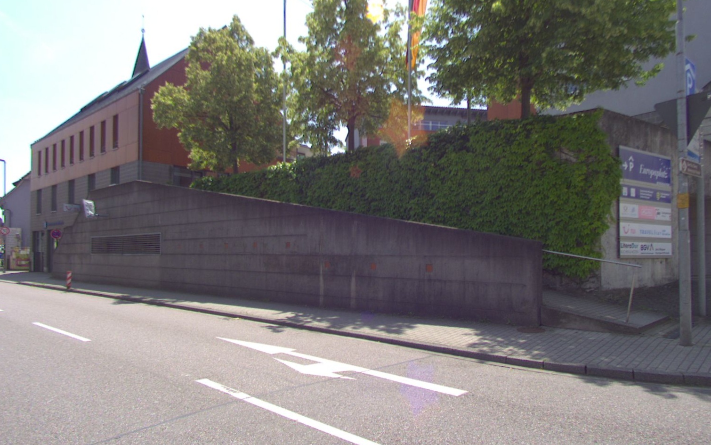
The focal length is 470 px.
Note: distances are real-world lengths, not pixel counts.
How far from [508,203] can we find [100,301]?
1344cm

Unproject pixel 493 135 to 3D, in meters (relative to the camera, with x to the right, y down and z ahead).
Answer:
(3.27, -1.98, 11.14)

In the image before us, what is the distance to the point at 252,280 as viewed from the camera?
13.6 m

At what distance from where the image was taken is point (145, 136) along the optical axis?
24.3 meters

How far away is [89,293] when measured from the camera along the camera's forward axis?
18.2m

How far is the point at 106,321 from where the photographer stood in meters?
10.6

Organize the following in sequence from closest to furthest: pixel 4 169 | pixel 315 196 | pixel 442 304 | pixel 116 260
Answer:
pixel 442 304 → pixel 315 196 → pixel 116 260 → pixel 4 169

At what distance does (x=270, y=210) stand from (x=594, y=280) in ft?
27.1

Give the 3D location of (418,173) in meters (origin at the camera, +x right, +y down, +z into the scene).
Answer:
(1.69, -1.25, 12.59)

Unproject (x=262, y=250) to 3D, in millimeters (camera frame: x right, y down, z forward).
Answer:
(-2633, 781, 13386)

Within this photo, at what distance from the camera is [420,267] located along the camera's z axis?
9807 millimetres

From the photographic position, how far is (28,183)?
42126 millimetres

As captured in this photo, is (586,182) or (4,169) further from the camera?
(4,169)

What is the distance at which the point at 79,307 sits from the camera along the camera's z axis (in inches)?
542

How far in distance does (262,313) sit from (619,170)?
8.48 m

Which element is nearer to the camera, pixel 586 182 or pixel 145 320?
pixel 586 182

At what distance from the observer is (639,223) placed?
10.2 meters

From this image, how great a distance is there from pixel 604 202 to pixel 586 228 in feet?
1.94

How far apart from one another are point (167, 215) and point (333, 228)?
8.58m

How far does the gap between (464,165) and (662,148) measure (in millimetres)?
4562

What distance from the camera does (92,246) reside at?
22053mm

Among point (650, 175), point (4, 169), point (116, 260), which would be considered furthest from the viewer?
point (4, 169)

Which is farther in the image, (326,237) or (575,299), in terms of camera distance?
(326,237)
